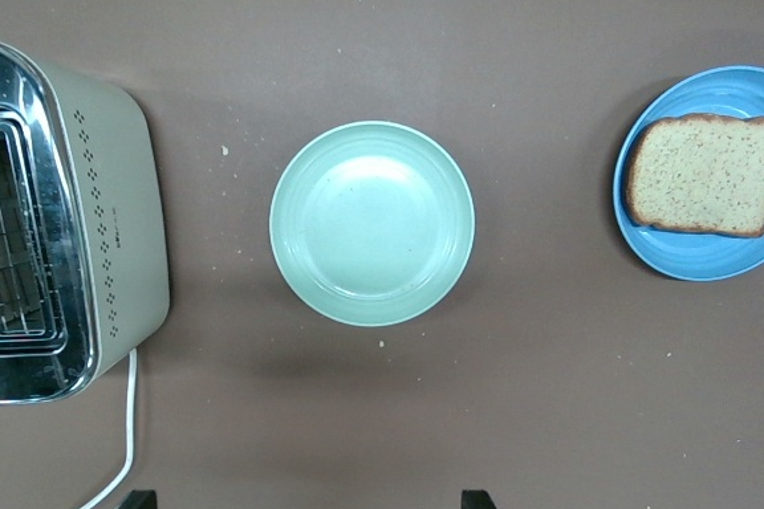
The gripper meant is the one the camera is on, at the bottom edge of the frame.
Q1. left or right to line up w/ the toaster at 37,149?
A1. left

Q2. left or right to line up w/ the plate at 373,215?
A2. right

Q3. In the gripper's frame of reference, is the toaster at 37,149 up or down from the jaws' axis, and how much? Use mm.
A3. up by 149

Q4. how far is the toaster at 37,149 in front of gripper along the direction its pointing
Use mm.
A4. 179

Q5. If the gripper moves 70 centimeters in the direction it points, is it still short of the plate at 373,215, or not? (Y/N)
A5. N

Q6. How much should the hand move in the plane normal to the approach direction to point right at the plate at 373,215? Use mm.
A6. right by 39 / up by 122

